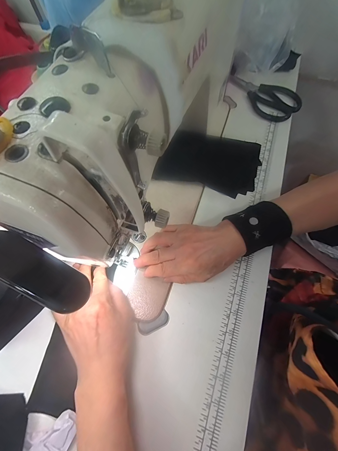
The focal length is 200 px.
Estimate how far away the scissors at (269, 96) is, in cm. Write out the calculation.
Edges: (230, 82), (301, 99)
Physical size across the view: about 16.3 cm
Size in pixels = sqrt((301 - 230)^2 + (99 - 82)^2) = 73 px
Depth = focal length * physical size / size in pixels = 200 * 16.3 / 73 = 44.7 cm
